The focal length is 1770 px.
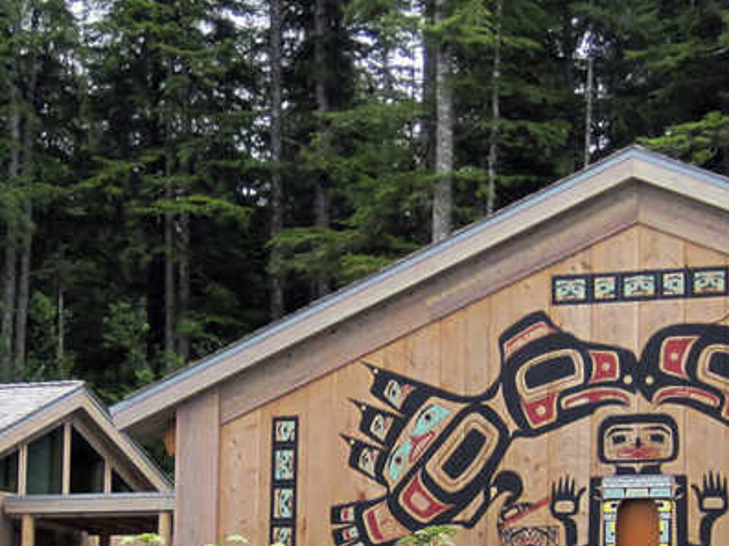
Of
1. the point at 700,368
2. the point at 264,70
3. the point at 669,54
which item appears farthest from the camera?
the point at 264,70

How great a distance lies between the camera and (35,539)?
29748 mm

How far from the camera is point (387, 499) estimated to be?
65.9 ft

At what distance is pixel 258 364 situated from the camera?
828 inches

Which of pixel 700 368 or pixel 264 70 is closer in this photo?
pixel 700 368

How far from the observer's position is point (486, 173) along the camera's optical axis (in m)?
40.1

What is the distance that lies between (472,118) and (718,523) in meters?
25.5

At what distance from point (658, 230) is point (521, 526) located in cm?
362

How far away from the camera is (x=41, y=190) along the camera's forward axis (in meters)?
47.3

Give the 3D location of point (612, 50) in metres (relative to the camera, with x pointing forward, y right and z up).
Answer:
(45.69, 6.40, 5.75)

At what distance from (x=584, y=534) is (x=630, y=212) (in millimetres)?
3630

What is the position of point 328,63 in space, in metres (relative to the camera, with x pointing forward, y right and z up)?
(48.54, -0.96, 5.70)

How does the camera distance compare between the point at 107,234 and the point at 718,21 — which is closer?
the point at 718,21

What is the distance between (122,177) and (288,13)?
257 inches

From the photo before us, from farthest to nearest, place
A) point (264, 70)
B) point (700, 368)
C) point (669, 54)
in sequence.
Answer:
point (264, 70), point (669, 54), point (700, 368)

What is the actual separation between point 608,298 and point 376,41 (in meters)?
29.9

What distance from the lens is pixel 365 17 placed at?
1662 inches

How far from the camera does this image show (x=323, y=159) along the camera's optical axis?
43021 mm

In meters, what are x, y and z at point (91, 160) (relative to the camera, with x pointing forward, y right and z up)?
(50.19, -7.65, 3.13)

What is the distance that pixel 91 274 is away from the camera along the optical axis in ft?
162

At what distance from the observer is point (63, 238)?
50060 millimetres

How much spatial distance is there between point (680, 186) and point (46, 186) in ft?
101

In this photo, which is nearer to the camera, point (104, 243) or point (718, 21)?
point (718, 21)
